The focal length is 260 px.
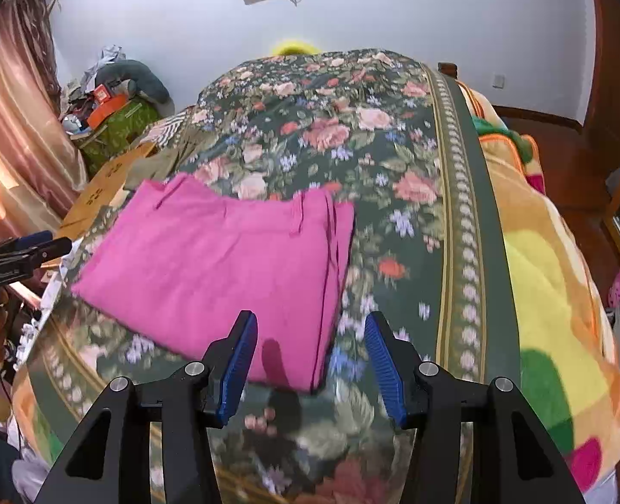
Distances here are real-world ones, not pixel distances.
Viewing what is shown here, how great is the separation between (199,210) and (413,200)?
0.21 meters

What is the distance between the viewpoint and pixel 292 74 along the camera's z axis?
1.988ft

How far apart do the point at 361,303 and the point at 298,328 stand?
0.158ft

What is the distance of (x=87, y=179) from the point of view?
1256mm

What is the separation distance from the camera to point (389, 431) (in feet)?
0.37

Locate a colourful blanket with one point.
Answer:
(549,278)

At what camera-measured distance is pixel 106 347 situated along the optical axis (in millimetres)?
148

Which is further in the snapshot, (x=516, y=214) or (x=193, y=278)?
(x=516, y=214)

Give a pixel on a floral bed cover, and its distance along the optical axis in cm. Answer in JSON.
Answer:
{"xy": [360, 150], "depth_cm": 30.5}

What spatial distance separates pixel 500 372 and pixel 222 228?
247 millimetres

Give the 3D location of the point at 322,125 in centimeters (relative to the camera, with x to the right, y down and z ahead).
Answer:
(1.8, -17.9, 34.6)

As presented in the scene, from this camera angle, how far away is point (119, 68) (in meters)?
1.02

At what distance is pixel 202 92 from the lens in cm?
73.0

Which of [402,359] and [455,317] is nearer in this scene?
[402,359]

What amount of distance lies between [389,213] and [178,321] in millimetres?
196

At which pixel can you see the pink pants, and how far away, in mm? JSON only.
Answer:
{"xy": [227, 265], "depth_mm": 196}

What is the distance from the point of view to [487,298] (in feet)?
0.55

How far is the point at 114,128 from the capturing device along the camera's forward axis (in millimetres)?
1118

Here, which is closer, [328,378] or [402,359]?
[402,359]

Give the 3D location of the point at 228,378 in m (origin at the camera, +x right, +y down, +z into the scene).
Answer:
(-0.025, 0.039, 0.073)
